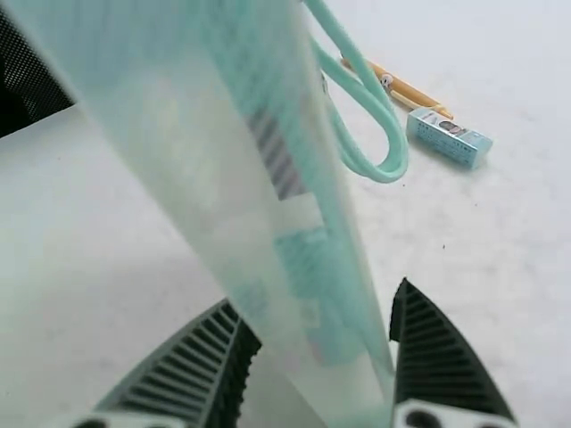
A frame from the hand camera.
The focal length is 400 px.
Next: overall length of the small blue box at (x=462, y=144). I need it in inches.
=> Around 2 inches long.
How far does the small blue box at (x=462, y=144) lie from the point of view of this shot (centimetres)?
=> It's 23 centimetres away.
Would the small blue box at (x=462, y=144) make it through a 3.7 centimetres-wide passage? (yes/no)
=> yes
